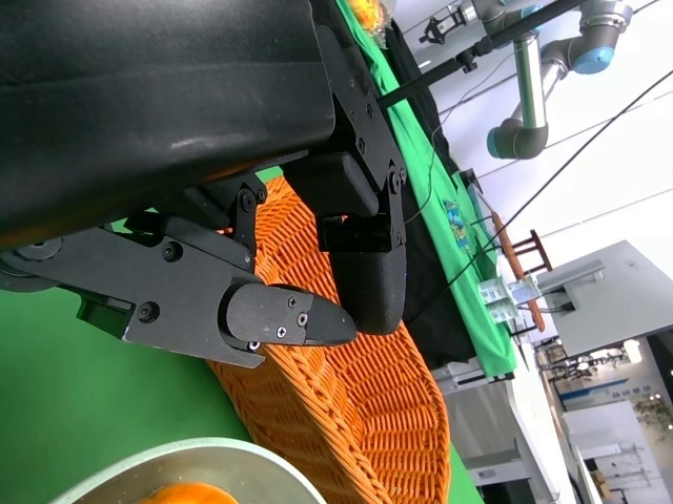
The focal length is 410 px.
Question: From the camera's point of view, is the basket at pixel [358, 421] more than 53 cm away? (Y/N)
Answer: N

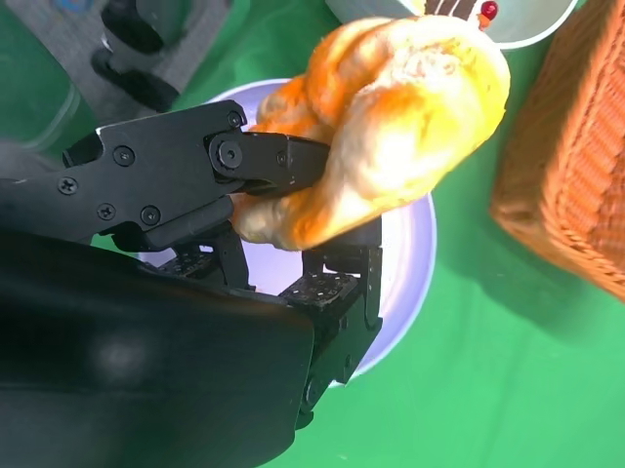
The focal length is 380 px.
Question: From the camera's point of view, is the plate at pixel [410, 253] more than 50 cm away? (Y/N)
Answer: N

